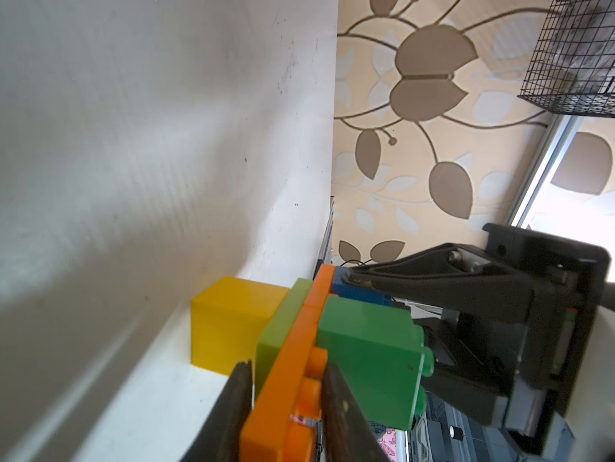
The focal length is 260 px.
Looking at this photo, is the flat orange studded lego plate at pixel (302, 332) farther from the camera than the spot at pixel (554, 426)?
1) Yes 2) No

2

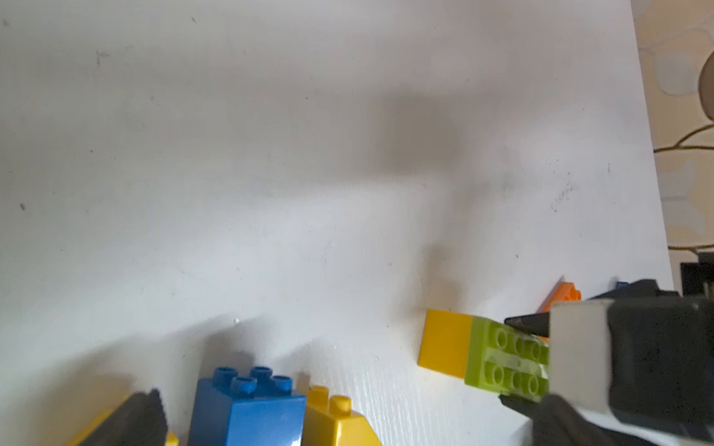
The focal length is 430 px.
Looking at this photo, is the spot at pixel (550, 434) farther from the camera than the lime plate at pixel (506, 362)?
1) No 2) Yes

1

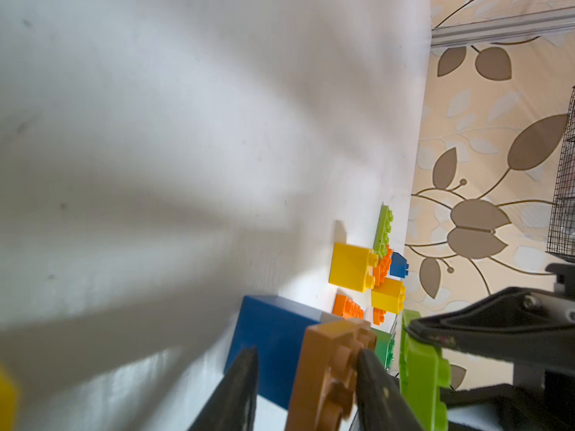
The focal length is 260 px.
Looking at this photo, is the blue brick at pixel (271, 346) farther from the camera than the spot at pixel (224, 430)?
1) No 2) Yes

2

